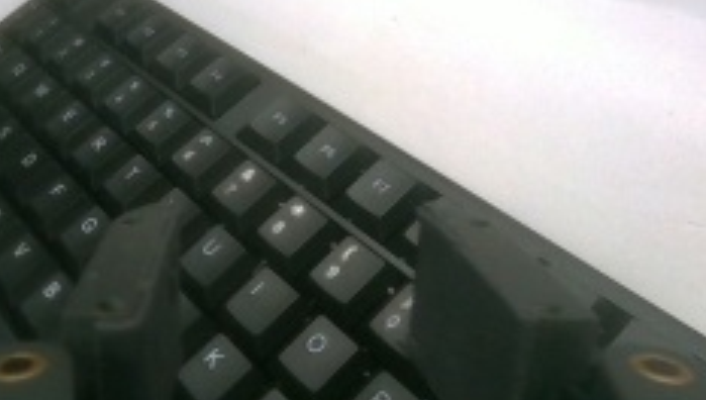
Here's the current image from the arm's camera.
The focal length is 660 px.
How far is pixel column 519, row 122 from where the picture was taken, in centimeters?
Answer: Roughly 20.3 cm.
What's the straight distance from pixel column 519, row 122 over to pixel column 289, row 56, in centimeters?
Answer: Roughly 8.2 cm.
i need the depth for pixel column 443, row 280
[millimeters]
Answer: Roughly 92 mm.
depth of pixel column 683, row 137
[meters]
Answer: Roughly 0.194 m.
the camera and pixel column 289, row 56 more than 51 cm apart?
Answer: No.
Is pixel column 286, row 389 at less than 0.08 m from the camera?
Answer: No.
